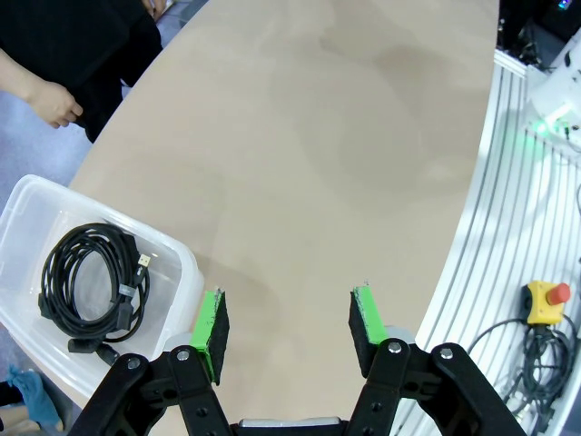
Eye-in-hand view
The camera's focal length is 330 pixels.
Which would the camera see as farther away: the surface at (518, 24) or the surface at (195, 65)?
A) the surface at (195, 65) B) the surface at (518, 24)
B)
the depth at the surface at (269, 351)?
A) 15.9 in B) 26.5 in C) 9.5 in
A)
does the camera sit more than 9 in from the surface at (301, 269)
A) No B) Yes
B)
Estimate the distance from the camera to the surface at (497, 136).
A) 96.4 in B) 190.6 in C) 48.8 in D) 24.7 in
D)
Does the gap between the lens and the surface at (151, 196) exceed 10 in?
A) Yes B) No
A)
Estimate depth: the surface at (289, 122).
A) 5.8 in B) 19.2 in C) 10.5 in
B)
